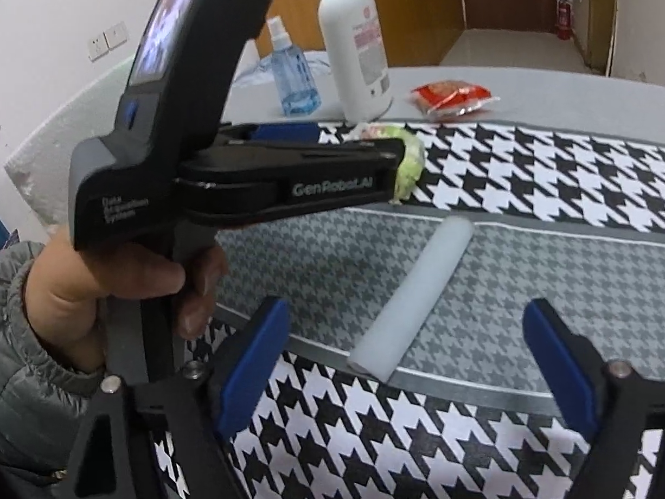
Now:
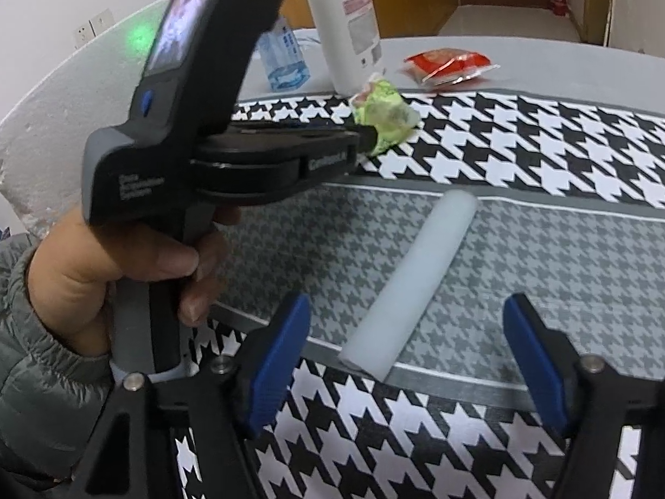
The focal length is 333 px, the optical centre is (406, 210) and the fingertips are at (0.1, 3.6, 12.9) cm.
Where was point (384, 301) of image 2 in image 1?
[389, 313]
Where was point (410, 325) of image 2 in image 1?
[411, 334]
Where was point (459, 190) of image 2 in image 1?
[457, 215]
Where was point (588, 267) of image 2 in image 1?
[573, 285]
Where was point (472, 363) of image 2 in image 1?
[465, 368]
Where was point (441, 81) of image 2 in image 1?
[444, 112]
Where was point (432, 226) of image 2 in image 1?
[432, 248]
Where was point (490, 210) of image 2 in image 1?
[485, 234]
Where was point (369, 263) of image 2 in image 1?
[375, 280]
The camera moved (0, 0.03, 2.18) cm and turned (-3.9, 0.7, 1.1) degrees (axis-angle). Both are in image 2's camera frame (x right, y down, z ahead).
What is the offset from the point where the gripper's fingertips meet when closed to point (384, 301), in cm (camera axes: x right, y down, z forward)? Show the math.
In image 1: (389, 313)
Lens distortion: too large to triangulate
Estimated depth ≈ 14.8 cm
Right of the camera ≈ -1.0 cm
Down from the camera ≈ 4.2 cm
Offset = (right, down, depth) - fingertips = (-1.0, 4.2, 14.8) - (0.1, 3.6, 12.9) = (-1.1, 0.6, 1.9) cm
If I closed now, would that point be between the fingertips? no
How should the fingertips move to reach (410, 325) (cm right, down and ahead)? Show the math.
In image 1: (411, 334)
Lens distortion: too large to triangulate
Estimated depth ≈ 14.2 cm
Right of the camera ≈ 0.2 cm
Down from the camera ≈ 5.1 cm
Offset = (right, down, depth) - fingertips = (0.2, 5.1, 14.2) - (0.1, 3.6, 12.9) = (0.1, 1.5, 1.3) cm
If I closed now, would that point be between the fingertips? maybe
